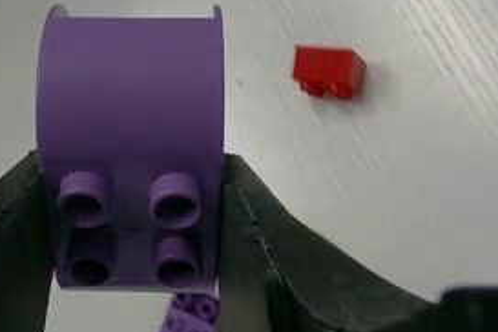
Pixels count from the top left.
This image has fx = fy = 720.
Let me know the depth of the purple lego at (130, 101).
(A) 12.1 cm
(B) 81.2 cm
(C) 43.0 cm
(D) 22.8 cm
(A)

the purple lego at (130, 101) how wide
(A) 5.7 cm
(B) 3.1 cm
(B)

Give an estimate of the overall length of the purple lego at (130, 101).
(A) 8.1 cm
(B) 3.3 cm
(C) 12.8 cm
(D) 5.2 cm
(D)

